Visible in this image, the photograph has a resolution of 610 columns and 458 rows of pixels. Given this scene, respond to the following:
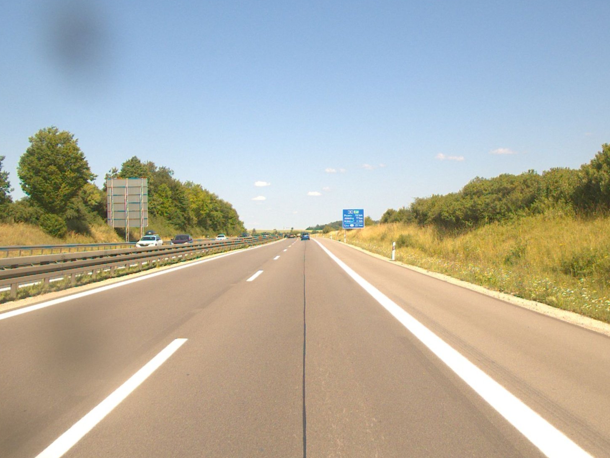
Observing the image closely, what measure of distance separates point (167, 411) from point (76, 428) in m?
0.80

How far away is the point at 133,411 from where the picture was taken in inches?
228

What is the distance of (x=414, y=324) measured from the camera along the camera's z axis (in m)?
11.4

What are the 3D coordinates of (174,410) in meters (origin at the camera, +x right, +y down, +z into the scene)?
(-1.14, 1.51, 5.92)

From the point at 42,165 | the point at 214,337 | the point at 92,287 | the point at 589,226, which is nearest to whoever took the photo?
the point at 214,337

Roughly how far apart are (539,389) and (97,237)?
71997mm

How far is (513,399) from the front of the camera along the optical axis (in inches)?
247

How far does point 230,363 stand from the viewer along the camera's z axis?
8.05 meters

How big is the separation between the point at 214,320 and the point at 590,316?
732 cm

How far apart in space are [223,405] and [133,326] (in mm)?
5478

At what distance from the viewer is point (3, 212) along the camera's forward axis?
71281 millimetres

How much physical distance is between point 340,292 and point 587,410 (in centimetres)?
1151

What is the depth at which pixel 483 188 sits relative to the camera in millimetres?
41389

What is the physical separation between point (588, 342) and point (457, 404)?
177 inches

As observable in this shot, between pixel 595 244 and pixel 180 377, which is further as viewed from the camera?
pixel 595 244

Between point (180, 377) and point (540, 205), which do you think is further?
point (540, 205)

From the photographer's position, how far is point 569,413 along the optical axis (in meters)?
5.80

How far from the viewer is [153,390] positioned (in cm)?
659

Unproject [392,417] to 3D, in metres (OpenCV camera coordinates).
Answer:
(0.74, 1.51, 5.65)

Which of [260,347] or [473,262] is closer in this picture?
[260,347]

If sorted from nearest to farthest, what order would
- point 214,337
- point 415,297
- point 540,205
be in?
1. point 214,337
2. point 415,297
3. point 540,205

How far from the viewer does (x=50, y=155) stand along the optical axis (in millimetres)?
63541

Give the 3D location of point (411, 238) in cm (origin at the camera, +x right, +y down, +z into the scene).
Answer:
(857, 70, 5419)
